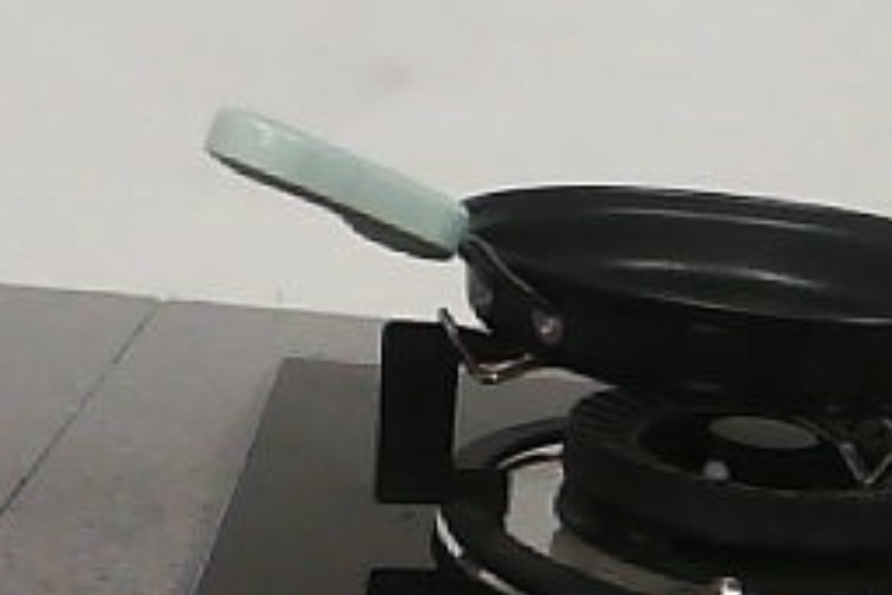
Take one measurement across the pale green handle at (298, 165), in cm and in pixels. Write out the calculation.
Physical size ~ 5.9 cm
Edges: (211, 125), (461, 241)
Apparent size = sqrt((461 - 211)**2 + (241 - 125)**2) = 276 px
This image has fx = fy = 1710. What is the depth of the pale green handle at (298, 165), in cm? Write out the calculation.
Depth = focal length * physical size / apparent size = 1710 * 5.9 / 276 = 36.6 cm
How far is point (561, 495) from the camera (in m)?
0.467
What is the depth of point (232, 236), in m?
0.729
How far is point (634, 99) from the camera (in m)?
0.716
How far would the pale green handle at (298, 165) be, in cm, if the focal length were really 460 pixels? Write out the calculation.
Depth = focal length * physical size / apparent size = 460 * 5.9 / 276 = 9.8 cm
